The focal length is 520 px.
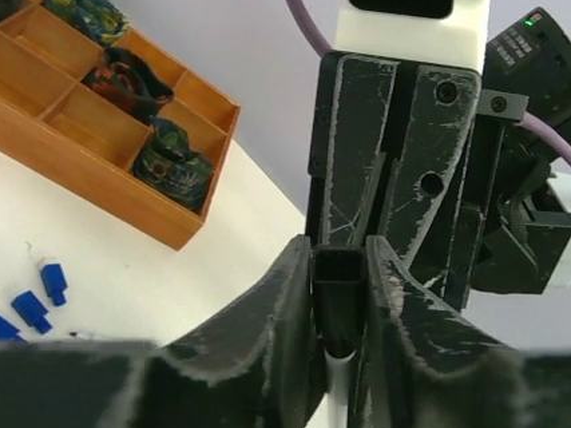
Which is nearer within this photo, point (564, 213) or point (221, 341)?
point (221, 341)

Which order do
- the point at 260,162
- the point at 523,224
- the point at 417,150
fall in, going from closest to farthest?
the point at 417,150, the point at 523,224, the point at 260,162

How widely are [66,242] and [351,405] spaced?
0.393 m

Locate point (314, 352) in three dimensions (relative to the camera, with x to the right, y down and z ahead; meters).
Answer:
(0.008, 0.037, 0.144)

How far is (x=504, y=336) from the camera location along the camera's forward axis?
0.778 m

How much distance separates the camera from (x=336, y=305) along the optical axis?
130 millimetres

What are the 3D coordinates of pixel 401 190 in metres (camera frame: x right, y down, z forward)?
(0.038, -0.008, 0.170)

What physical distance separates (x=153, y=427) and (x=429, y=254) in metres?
0.170

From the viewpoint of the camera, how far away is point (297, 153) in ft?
2.664

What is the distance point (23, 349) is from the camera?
1.48 inches

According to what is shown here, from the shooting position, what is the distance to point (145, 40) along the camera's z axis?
67.2cm

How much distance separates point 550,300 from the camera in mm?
732

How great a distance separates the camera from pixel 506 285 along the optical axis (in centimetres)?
30.2

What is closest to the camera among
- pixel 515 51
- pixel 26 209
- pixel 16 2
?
pixel 515 51

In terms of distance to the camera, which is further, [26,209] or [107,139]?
[107,139]

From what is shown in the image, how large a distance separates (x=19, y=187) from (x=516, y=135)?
0.417 meters

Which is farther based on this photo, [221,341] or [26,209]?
[26,209]

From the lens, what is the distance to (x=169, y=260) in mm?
539

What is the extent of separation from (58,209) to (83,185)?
0.032 metres

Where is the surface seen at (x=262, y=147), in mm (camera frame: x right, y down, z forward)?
(-35, -105, 833)

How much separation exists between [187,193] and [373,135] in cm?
38.5

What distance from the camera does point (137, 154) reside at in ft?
1.747

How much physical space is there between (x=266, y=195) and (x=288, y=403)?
654 millimetres
